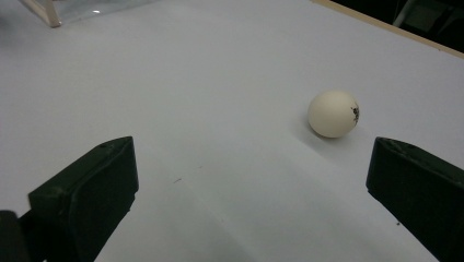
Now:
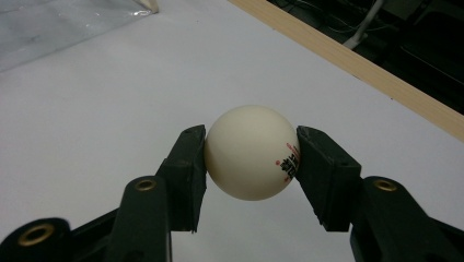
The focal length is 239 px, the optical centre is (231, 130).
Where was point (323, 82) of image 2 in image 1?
[367, 37]
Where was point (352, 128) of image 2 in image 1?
[403, 69]
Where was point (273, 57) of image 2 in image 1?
[316, 19]
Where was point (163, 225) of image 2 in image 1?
on the gripper
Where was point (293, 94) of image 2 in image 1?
[340, 44]
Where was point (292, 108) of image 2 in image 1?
[341, 53]
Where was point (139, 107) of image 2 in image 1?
[201, 44]
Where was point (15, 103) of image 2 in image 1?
[97, 37]
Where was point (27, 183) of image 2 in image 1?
[111, 86]
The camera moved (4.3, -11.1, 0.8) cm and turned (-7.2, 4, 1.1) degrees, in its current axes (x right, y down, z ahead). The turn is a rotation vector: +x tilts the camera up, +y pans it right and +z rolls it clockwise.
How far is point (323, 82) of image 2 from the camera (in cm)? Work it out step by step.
In image 1: (367, 37)
Lens distortion: small
With the camera's turn undone = (367, 37) rotated by (7.2, -4, -1.1) degrees = (351, 2)
Shift in y = 2 - 82 = -80 px
Pixels from centre = 2 - 130 = -128 px
Depth = (focal length × move down - pixels from centre × move ahead) / shift = (239 × (-11.1) - (-128) × 0.8) / (-80) = (-2652.9 - (-102.4)) / (-80) = -2550.5 / (-80) = 31.9 cm
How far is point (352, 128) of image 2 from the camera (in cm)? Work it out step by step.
In image 1: (403, 69)
Lens distortion: small
With the camera's turn undone = (403, 69) rotated by (7.2, -4, -1.1) degrees = (384, 36)
Shift in y = 36 - 128 = -92 px
Pixels from centre = 36 - 130 = -94 px
Depth = (focal length × move down - pixels from centre × move ahead) / shift = (239 × (-11.1) - (-94) × 0.8) / (-92) = (-2652.9 - (-75.2)) / (-92) = -2577.7 / (-92) = 28.0 cm
